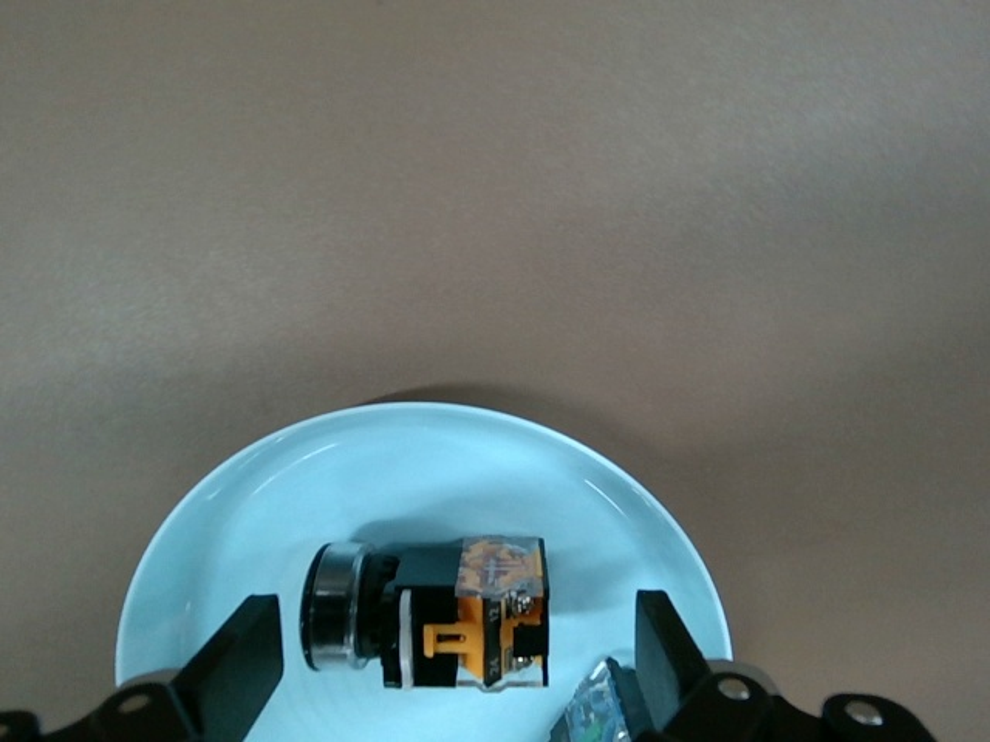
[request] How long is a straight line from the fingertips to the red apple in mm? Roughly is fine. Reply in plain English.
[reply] I don't see any red apple in this image.
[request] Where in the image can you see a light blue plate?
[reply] (234, 512)
